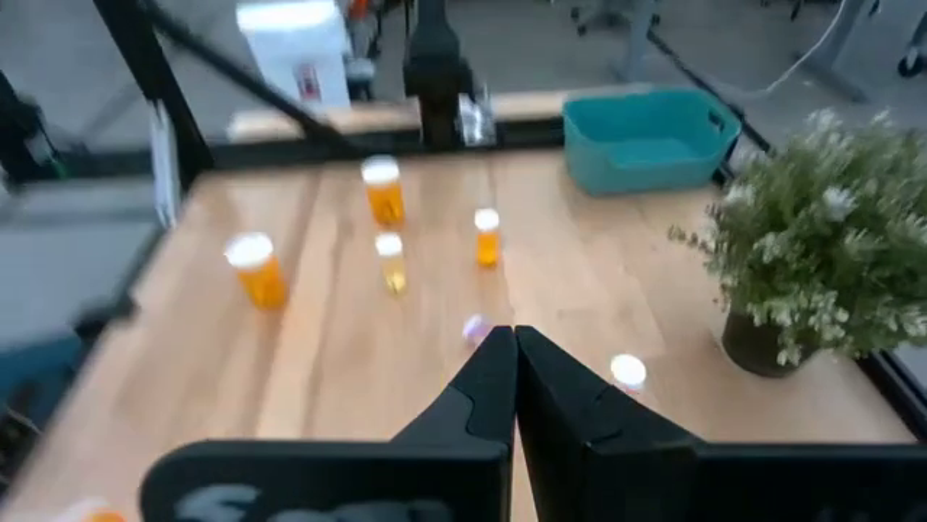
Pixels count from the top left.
(1) Assuming camera axes x forward, y left, z up, what's the position vector of the plant with respect to the gripper fingertips, in centimetres?
Solution: [19.3, -21.6, 3.1]
